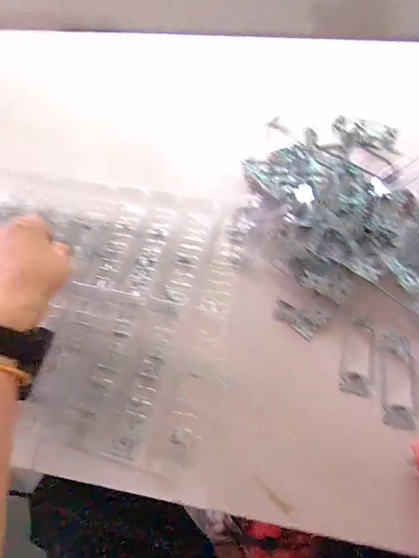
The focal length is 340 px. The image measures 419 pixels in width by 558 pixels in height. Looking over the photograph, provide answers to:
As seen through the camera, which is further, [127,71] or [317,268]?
[127,71]

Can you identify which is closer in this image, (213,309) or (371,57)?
(213,309)

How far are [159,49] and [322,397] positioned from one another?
88.1 centimetres

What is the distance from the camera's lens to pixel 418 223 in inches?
17.89

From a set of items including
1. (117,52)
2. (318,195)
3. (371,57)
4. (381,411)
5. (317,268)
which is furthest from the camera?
(117,52)

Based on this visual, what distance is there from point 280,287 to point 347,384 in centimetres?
14.3

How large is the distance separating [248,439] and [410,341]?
227mm

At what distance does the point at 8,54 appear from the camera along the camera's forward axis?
2.617 ft

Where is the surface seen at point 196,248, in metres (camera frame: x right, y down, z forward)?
(-0.018, -0.042, 0.461)

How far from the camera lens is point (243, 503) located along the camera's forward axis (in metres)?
0.36

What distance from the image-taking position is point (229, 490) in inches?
14.18

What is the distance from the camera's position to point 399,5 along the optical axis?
807 mm

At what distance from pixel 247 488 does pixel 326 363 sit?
0.545 feet

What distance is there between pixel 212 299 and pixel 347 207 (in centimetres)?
22.9

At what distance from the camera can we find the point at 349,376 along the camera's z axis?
0.41 m

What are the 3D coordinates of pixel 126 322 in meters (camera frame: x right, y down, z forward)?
(-0.101, 0.053, 0.418)

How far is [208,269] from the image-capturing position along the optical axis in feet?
1.46

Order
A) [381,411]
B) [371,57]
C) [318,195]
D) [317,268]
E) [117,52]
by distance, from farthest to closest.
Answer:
[117,52]
[371,57]
[318,195]
[317,268]
[381,411]

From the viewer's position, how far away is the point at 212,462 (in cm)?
37.1

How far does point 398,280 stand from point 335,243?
8.8cm

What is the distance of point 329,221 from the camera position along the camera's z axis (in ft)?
1.51

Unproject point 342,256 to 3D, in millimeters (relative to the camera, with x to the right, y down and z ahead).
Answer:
(172, -29, 441)
